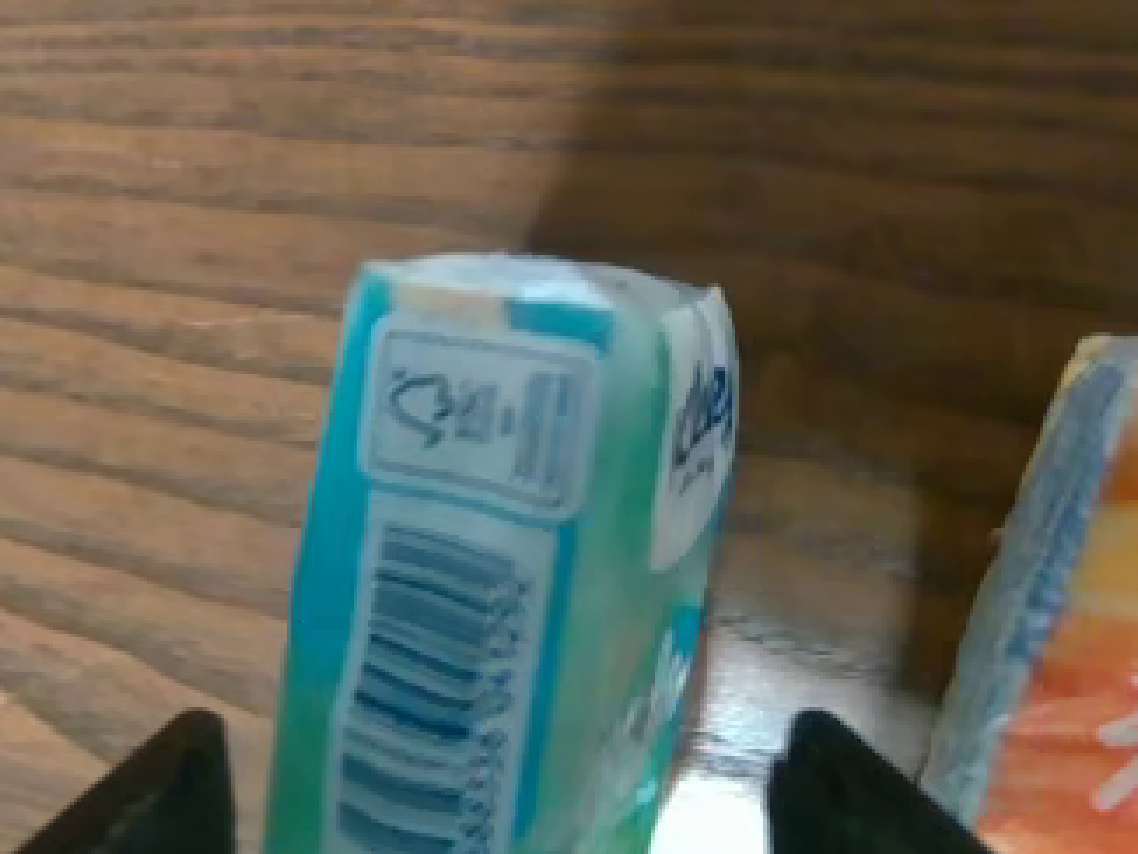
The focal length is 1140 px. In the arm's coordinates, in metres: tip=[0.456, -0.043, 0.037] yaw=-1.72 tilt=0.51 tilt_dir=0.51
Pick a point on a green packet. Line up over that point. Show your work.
Green packet: at (533, 404)
Spot straight below the gripper: (480, 778)
Offset right in the picture ≈ 0.008 m
Offset up in the picture ≈ 0.034 m
Picture right, in the arm's axes = (cos(yaw), sin(yaw)) = (cos(-1.72), sin(-1.72)) = (-0.149, -0.989)
Picture up, in the arm's axes = (-sin(yaw), cos(yaw)) = (0.989, -0.149)
Move = offset right · picture right + offset up · picture up = 0.008 · (-0.149, -0.989) + 0.034 · (0.989, -0.149) = (0.032, -0.013) m
New position = tip + move = (0.456, -0.043) + (0.032, -0.013) = (0.488, -0.056) m
Distance to move = √(0.032² + (-0.013)²) = 0.035 m
Lined up before the move (within 0.02 m)? 0.035 ≥ 0.02, so no
